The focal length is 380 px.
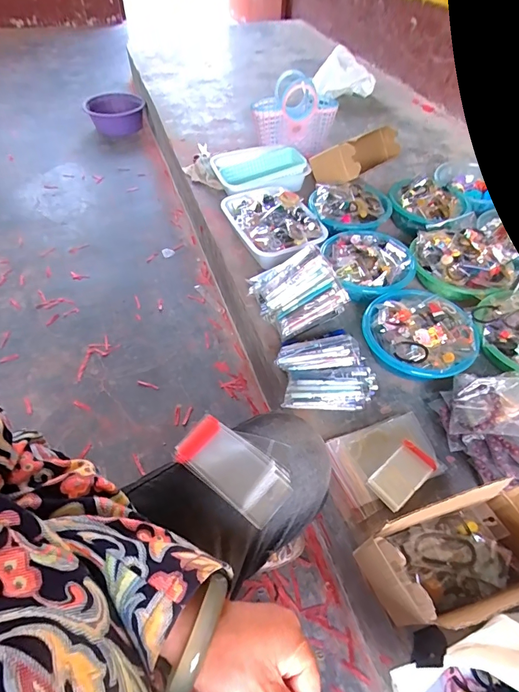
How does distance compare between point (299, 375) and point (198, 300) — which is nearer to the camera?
point (299, 375)

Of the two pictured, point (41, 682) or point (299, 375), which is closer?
point (41, 682)

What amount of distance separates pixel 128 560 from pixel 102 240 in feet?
4.327

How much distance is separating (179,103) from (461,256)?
126.3 centimetres

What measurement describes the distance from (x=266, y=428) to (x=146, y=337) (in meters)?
0.769

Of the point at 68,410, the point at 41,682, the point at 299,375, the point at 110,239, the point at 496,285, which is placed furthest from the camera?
the point at 110,239

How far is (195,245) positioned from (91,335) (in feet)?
1.605

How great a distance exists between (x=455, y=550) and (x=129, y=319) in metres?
0.959

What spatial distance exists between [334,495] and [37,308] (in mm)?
1037

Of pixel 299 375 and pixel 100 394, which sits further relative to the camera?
pixel 100 394

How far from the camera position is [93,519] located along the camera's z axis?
267 millimetres

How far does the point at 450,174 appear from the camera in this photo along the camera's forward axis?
119.8 cm

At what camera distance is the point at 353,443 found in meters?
0.698

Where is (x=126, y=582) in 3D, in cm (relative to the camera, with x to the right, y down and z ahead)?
(-8.3, 14.7, 23.5)

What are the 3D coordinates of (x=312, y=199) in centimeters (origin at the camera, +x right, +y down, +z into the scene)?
(14.4, -39.8, 105.3)

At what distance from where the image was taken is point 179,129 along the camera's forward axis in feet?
4.766

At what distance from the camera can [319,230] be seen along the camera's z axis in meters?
0.979

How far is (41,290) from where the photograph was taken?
48.71 inches

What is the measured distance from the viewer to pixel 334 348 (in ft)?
2.512

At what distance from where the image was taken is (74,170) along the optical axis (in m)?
1.688

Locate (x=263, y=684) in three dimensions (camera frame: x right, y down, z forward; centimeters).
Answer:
(0.3, 20.8, 23.2)

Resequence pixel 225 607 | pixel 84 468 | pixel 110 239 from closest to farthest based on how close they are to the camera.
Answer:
pixel 225 607
pixel 84 468
pixel 110 239

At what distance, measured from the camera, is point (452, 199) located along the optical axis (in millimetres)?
1078
